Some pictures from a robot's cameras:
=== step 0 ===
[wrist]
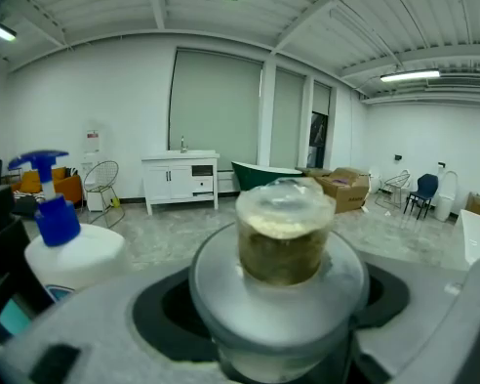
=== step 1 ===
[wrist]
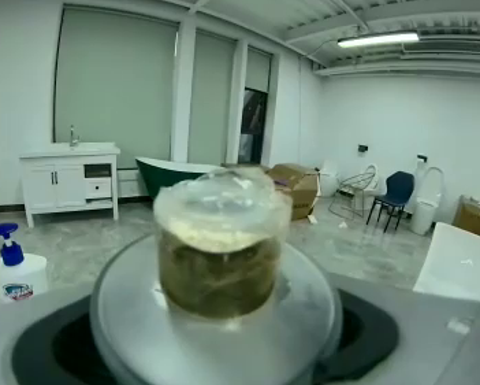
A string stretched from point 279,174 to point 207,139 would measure 1.24 metres.
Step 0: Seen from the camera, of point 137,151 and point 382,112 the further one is point 382,112.
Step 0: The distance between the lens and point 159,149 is 2.19 metres.
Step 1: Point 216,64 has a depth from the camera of 2.85 metres.
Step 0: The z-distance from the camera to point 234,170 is 2.18 metres.
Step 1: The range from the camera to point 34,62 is 1.33 metres.
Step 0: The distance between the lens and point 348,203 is 1.94 metres.
